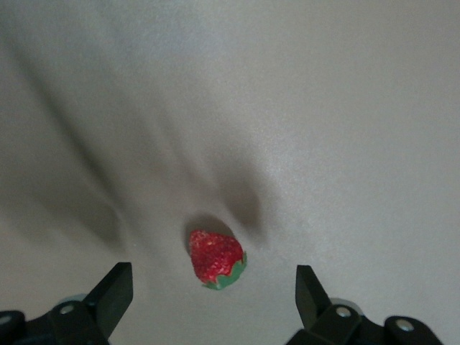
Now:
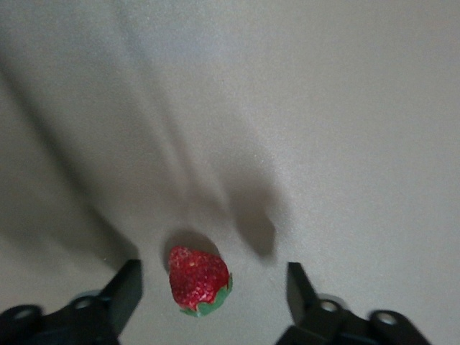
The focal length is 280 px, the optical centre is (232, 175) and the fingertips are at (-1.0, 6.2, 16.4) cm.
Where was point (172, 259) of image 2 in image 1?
[192, 240]
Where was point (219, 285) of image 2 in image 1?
[234, 259]
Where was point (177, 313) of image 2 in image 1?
[199, 289]
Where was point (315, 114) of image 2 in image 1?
[310, 105]
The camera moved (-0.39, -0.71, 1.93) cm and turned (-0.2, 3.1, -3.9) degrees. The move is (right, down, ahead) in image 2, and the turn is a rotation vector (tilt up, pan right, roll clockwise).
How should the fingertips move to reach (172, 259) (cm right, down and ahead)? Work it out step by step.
In image 1: (192, 240)
Lens distortion: small
With the camera's turn undone = (192, 240) rotated by (0.2, -3.1, 3.9) degrees = (172, 236)
Shift in y = 236 - 259 = -23 px
Pixels from centre = 236 - 175 = 61 px
Depth = (focal length * move down - pixels from centre * move ahead) / shift = (280 * (-0.71) - 61 * 1.93) / (-23) = (-198.8 - 117.73) / (-23) = -316.53 / (-23) = 13.8 cm
Right of the camera = (x - centre x) * depth / focal length = (172 - 232) * 13.8 / 280 = -3.0 cm
Down from the camera = (y - centre y) * depth / focal length = (259 - 175) * 13.8 / 280 = 4.1 cm
Offset = (right, down, depth) - fingertips = (-3.0, 4.1, 13.8) - (-1.0, 6.2, 16.4) = (-2.0, -2.1, -2.6) cm
Would closing now pinch that exact spot? no
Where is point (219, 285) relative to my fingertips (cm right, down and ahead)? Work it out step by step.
In image 1: (234, 259)
Lens distortion: small
With the camera's turn undone = (234, 259) rotated by (0.2, -3.1, 3.9) degrees = (213, 257)
Shift in y = 257 - 285 = -28 px
Pixels from centre = 257 - 175 = 82 px
Depth = (focal length * move down - pixels from centre * move ahead) / shift = (280 * (-0.71) - 82 * 1.93) / (-28) = (-198.8 - 158.26) / (-28) = -357.06 / (-28) = 12.8 cm
Right of the camera = (x - centre x) * depth / focal length = (219 - 232) * 12.8 / 280 = -0.6 cm
Down from the camera = (y - centre y) * depth / focal length = (285 - 175) * 12.8 / 280 = 5.0 cm
Offset = (right, down, depth) - fingertips = (-0.6, 5.0, 12.8) - (-1.0, 6.2, 16.4) = (0.4, -1.2, -3.6) cm
Would closing now pinch that exact spot? maybe
